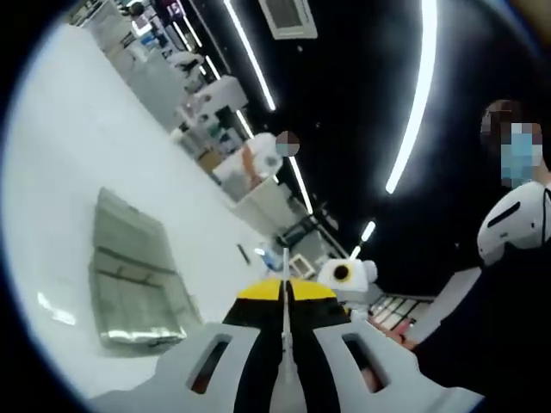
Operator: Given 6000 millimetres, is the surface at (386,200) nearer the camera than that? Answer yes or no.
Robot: Yes.
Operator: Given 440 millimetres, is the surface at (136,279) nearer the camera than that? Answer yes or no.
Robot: Yes.
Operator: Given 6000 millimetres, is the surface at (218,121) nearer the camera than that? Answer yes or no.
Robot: Yes.
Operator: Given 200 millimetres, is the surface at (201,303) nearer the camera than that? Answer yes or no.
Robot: No.
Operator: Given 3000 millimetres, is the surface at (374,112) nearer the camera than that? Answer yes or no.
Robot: Yes.
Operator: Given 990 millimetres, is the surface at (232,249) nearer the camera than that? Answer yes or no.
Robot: Yes.
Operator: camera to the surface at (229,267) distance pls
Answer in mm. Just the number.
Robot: 581
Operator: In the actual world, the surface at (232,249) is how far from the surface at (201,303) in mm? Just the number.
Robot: 426
